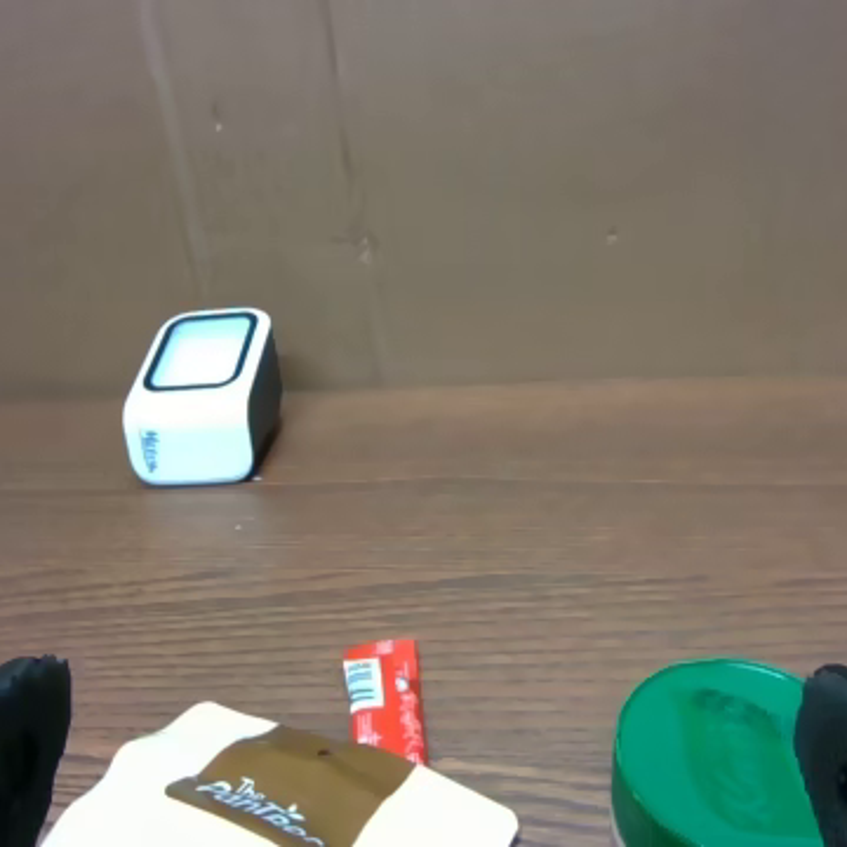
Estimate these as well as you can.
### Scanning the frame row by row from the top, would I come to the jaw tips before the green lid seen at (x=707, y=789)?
Yes

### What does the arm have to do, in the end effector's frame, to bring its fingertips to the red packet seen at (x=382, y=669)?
Left by 2.5 cm, down by 17.2 cm and forward by 19.3 cm

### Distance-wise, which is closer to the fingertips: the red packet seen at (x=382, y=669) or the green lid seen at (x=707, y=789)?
The green lid

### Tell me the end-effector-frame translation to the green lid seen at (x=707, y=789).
Right by 6.6 cm, down by 8.8 cm and forward by 6.0 cm

